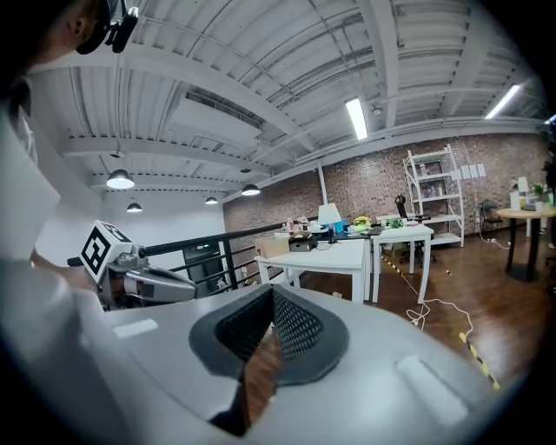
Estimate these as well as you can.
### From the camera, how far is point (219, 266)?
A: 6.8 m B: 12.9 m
A: 6.8 m

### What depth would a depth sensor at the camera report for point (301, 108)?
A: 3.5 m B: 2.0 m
B: 2.0 m

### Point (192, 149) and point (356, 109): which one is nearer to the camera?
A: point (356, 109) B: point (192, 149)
A: point (356, 109)

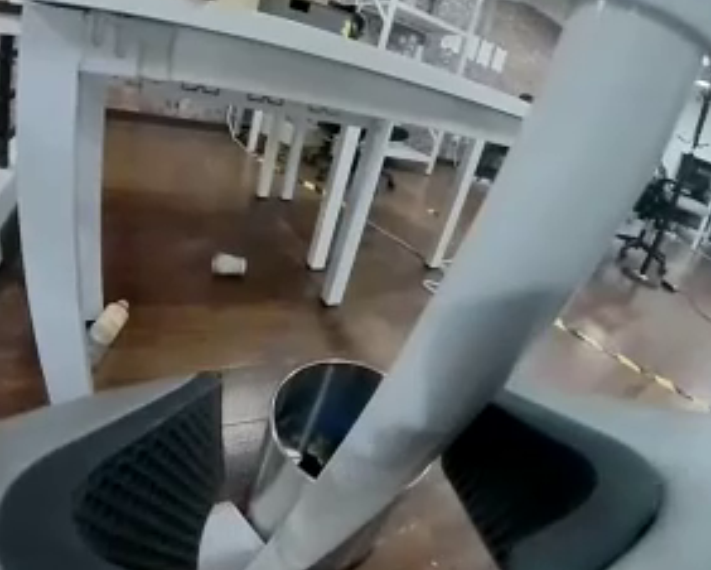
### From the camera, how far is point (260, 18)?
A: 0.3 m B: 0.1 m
A: 0.3 m

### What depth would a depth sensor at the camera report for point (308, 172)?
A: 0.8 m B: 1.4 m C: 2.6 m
C: 2.6 m

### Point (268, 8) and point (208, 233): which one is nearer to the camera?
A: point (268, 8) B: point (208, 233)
A: point (268, 8)

